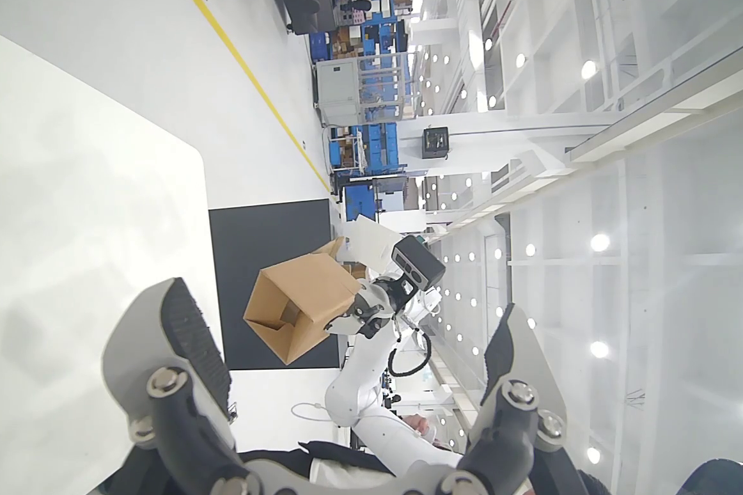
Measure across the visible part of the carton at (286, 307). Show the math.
Physical span ≈ 13.1 cm
Edge pixels: (254, 331), (343, 268)
Apparent span = √((343 − 254)² + (331 − 268)²) = 109 px
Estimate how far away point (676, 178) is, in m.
3.170
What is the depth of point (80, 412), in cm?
40.4
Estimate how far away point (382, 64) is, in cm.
528.1
